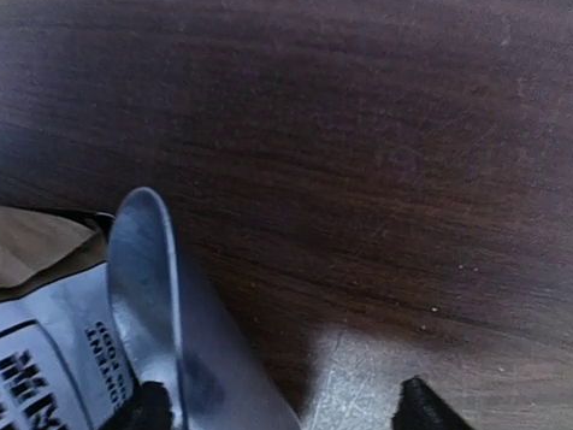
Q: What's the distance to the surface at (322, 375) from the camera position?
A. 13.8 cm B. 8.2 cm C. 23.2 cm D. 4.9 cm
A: A
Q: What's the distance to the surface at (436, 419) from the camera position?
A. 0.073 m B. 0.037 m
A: A
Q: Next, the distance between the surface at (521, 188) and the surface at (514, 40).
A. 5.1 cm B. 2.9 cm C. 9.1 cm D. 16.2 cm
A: A
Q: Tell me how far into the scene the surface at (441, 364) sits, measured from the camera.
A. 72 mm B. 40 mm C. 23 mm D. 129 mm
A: D
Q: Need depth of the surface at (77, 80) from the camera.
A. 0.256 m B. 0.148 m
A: B
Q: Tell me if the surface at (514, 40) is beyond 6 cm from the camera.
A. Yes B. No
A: A
